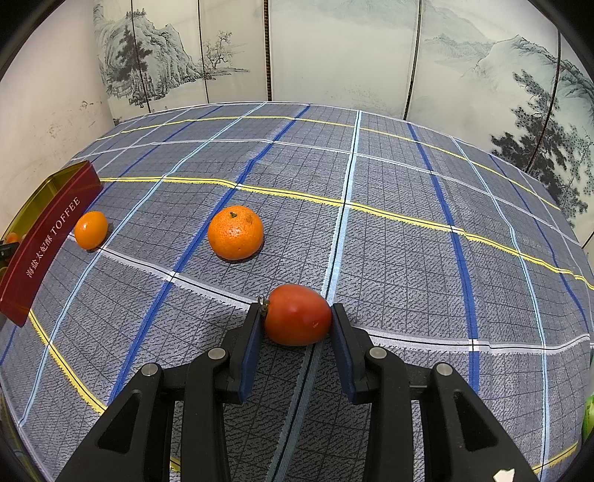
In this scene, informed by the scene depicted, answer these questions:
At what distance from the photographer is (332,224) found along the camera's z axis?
0.577ft

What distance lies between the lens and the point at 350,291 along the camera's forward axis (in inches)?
5.43

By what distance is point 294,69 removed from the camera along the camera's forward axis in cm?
60.5

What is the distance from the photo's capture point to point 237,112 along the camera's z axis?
0.391m

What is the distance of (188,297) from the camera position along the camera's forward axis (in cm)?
13.4

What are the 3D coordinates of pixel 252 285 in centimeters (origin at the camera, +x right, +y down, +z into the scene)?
(-2.7, 2.1, 14.2)

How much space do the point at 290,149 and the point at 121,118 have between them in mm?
1776

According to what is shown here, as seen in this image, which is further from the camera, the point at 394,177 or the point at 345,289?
the point at 394,177

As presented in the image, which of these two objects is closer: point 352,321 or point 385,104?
point 352,321

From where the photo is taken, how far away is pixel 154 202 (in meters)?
0.202

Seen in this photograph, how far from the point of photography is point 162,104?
0.995 m

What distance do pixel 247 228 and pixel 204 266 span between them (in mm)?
42

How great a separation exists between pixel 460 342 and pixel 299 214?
0.507 feet

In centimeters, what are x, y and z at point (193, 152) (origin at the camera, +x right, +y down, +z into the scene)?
(-13.9, -13.6, 26.9)

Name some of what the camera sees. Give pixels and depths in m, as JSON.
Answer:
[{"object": "smooth red tomato", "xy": [297, 314], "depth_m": 0.100}]

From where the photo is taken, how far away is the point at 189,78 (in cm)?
85.2

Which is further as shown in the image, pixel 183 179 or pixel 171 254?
pixel 183 179

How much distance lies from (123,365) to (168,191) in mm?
178
